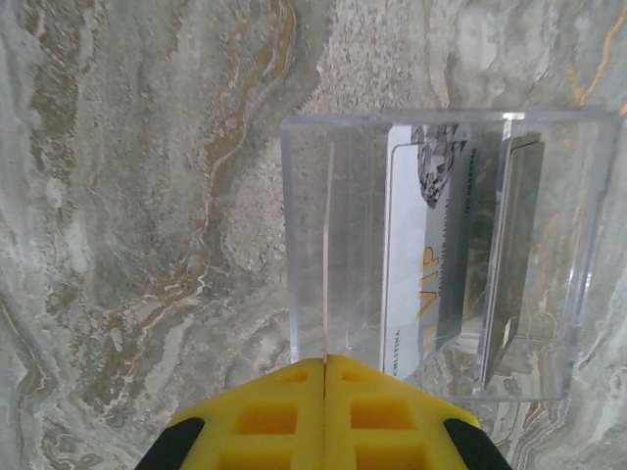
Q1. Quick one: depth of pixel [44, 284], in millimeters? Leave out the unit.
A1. 234

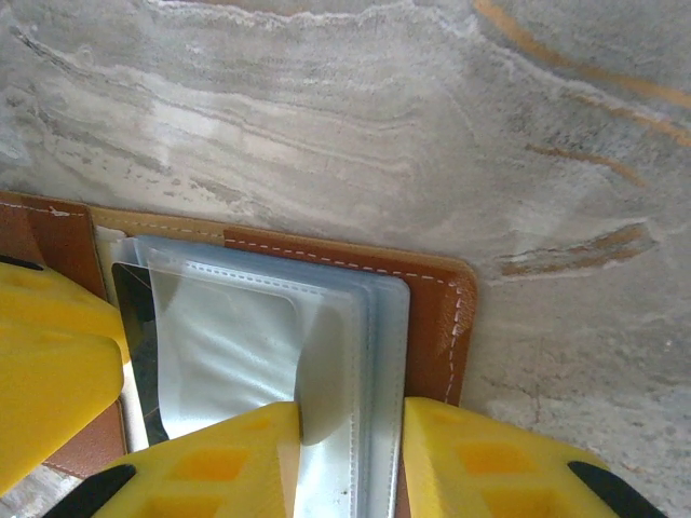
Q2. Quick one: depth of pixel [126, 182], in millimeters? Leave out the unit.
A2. 108

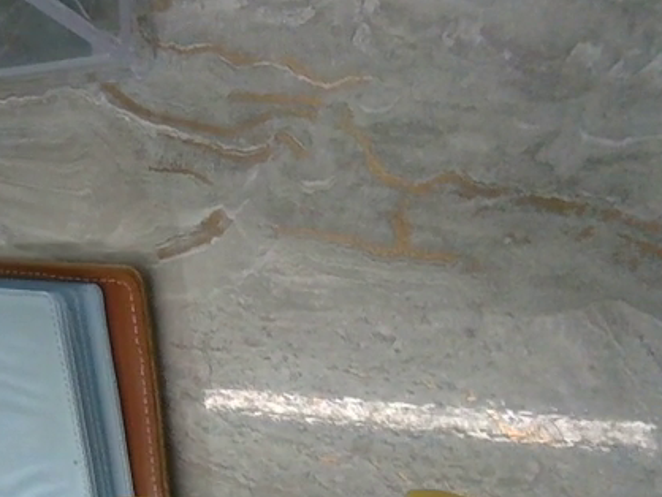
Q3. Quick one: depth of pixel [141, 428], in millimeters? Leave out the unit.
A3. 165

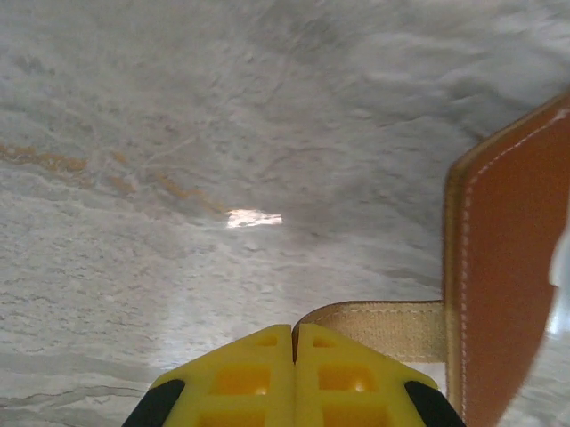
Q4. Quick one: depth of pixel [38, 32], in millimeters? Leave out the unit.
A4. 93

